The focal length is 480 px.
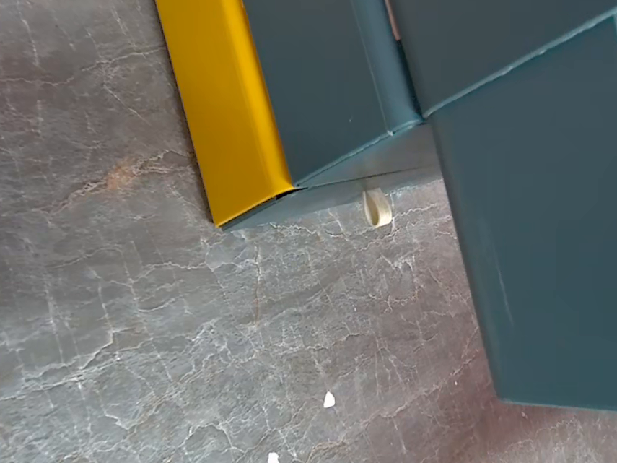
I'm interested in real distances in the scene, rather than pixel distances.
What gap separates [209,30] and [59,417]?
0.575 feet

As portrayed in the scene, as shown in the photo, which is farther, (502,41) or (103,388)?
(103,388)

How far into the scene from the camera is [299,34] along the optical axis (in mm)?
191

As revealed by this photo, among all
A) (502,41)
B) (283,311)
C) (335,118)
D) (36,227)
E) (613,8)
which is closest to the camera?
(613,8)

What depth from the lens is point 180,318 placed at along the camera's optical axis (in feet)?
0.839

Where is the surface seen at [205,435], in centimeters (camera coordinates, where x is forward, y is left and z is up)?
(24.9, 5.1, -9.7)

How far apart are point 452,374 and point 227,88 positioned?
0.265 metres

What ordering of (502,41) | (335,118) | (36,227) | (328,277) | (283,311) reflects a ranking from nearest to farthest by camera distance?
(502,41), (335,118), (36,227), (283,311), (328,277)

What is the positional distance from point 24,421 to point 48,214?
0.083m

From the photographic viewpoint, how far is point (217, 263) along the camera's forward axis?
0.274 m

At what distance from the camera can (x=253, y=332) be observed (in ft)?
0.913

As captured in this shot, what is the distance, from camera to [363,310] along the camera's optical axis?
33.1cm

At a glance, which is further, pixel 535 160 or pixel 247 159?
pixel 247 159

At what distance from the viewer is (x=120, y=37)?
26.9 centimetres

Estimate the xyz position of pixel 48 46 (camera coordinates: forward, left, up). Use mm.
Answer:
(247, 125, 84)

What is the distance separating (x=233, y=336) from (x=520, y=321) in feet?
0.553

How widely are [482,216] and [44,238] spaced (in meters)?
0.190

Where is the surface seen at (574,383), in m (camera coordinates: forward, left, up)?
(0.131, -0.075, -0.040)

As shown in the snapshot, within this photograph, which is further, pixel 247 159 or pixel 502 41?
pixel 247 159

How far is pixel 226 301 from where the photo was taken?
273 mm

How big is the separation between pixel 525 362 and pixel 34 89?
23.8 cm

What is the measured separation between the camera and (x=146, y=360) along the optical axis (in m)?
0.241

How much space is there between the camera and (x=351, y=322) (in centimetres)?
32.2
